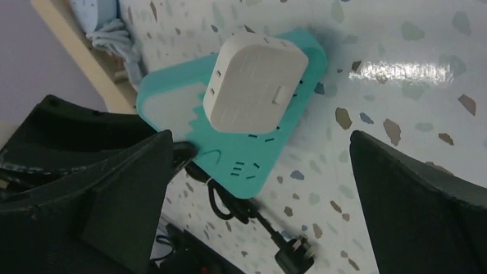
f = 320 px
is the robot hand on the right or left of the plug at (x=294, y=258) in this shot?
left
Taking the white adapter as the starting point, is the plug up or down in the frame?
down
